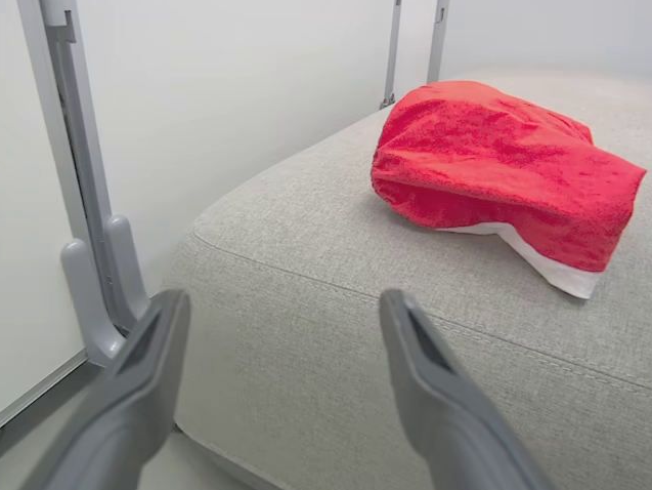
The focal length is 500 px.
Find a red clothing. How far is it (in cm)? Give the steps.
Location: (494, 171)
Edge pixels: (385, 122), (622, 230)
Size in the image = sqrt((622 - 385)^2 + (230 - 122)^2) = 260 px
Real size ≈ 18.7 cm
Distance from the camera = focal length * real size / size in the image = 500 * 18.7 / 260 = 36.0 cm
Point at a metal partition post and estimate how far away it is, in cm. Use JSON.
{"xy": [87, 171], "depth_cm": 63.6}
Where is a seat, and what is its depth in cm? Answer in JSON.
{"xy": [566, 376], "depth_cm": 29.9}
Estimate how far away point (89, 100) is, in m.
0.609
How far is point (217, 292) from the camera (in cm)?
42.5
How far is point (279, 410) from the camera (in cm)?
41.7
